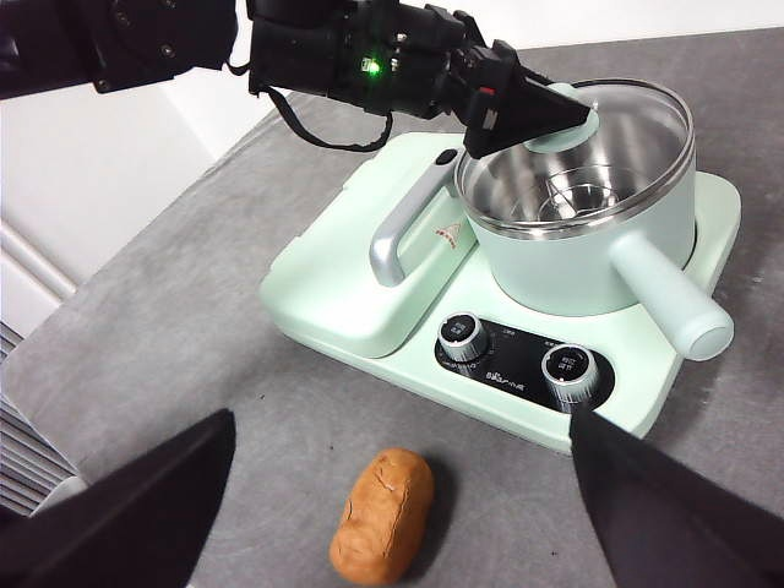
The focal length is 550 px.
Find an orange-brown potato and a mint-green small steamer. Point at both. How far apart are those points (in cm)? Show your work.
Orange-brown potato: at (384, 515), depth ≈ 36.6 cm
Mint-green small steamer: at (576, 257), depth ≈ 35.4 cm
Offset across the image ≈ 21.0 cm
Depth offset = 36.6 − 35.4 = 1.2 cm
Total distance = √(offset across the image² + depth offset²) = √(21.0² + 1.2²) = 21.0 cm
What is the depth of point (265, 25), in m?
0.302
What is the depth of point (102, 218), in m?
1.418
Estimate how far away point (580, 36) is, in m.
0.771
